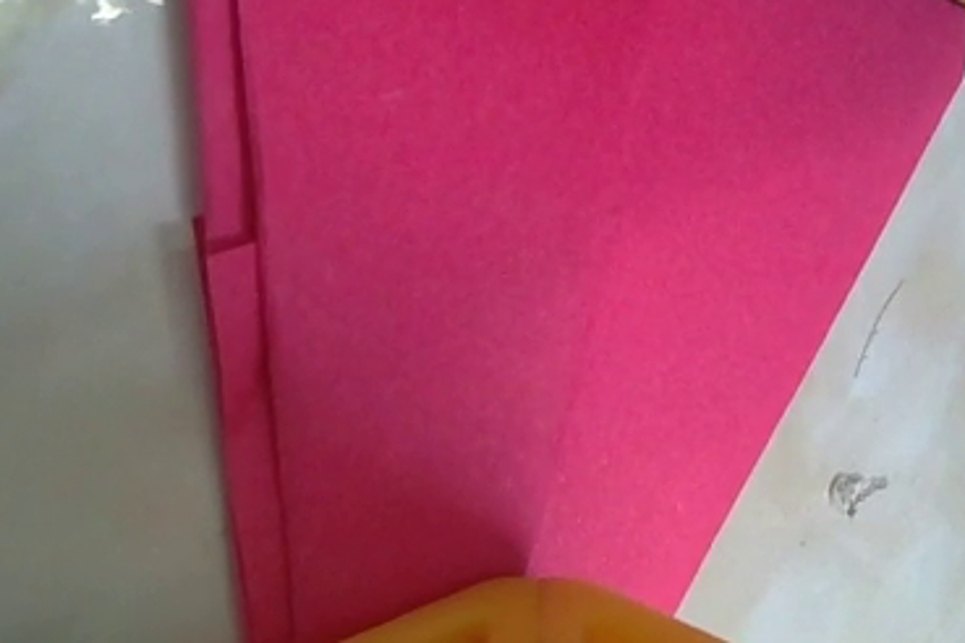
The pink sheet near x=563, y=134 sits 45 millimeters from the gripper's fingertips.
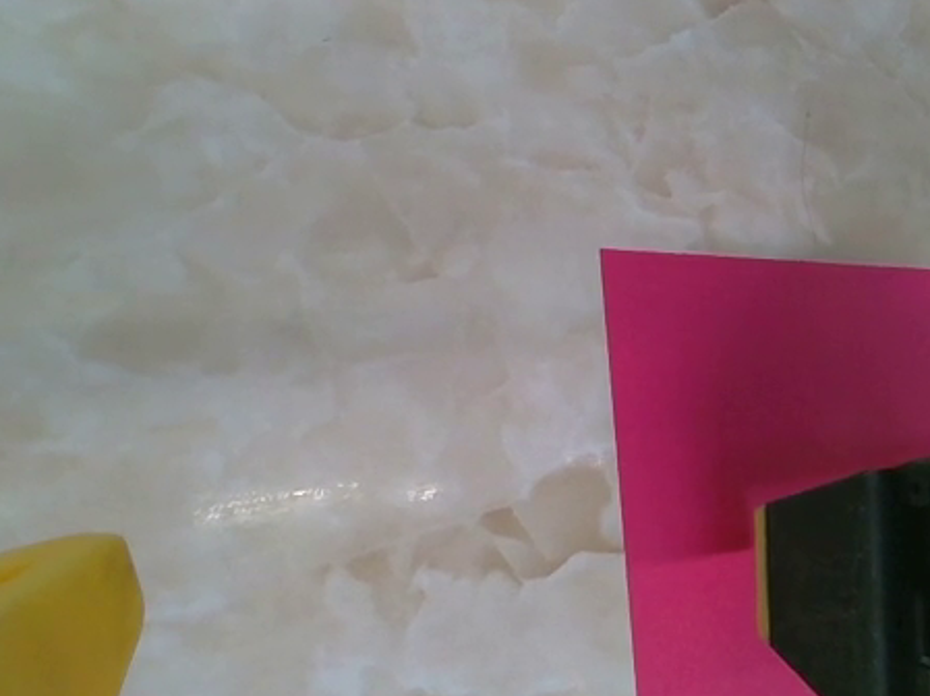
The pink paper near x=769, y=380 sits 189 millimeters from the gripper's fingertips.
